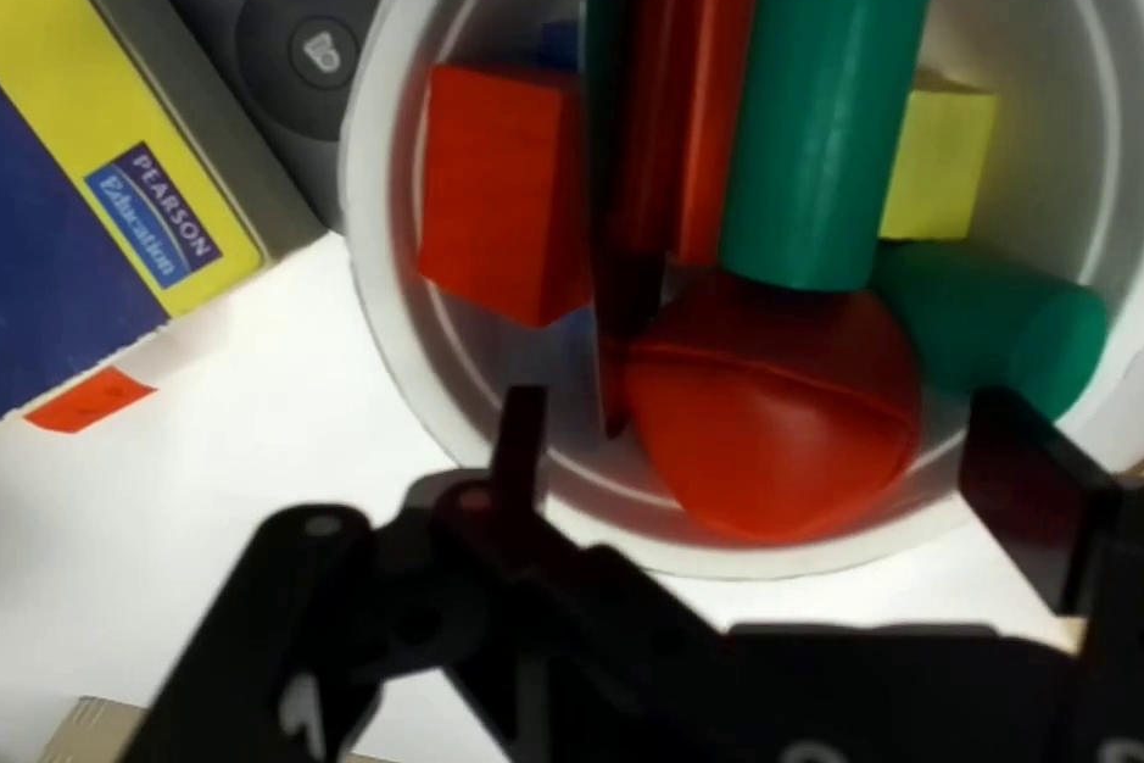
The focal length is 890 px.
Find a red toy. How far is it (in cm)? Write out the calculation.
Position in the image: (501, 252)
Opposite edges: (503, 314), (508, 67)
Apparent span = √((508 − 503)² + (314 − 67)²) = 247 px
Real span ≈ 4.2 cm
Distance = focal length × real span ÷ apparent span = 890 × 4.2 ÷ 247 = 15.1 cm
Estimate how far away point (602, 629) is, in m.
0.09
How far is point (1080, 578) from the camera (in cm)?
12.7
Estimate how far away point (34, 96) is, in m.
0.17
